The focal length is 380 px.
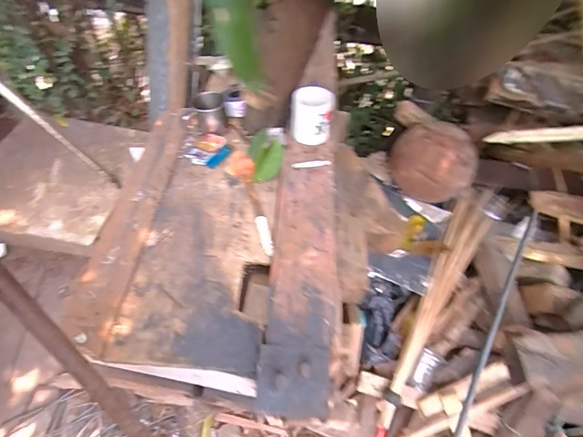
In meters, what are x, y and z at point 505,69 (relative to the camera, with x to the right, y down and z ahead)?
(0.551, -0.386, 0.992)

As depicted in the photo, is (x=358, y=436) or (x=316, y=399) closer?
(x=316, y=399)

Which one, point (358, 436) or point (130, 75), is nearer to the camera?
point (358, 436)

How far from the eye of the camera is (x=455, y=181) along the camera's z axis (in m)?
1.012

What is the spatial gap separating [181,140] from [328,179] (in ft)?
1.260

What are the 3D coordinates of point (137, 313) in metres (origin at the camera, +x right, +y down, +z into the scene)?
(-0.253, 0.156, 0.633)

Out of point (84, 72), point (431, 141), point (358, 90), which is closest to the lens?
point (431, 141)

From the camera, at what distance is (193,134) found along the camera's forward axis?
3.055ft

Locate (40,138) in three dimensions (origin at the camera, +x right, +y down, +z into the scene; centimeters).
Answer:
(-103.4, -33.1, 158.2)

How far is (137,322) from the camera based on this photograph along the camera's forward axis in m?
0.623

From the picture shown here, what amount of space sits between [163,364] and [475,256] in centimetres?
84.9

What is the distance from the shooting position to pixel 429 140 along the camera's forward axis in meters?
1.004

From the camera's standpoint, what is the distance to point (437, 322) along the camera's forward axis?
3.240ft

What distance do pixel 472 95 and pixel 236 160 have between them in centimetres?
73.4

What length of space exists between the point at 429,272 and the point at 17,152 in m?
1.608

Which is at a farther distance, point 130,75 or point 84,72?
point 130,75

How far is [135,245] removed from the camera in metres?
0.714

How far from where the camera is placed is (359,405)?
3.359 ft

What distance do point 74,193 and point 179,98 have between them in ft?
1.873

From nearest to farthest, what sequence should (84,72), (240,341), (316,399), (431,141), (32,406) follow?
(316,399), (240,341), (431,141), (32,406), (84,72)

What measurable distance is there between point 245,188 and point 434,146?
20.49 inches

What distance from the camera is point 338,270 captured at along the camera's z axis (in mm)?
647

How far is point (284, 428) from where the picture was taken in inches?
44.20
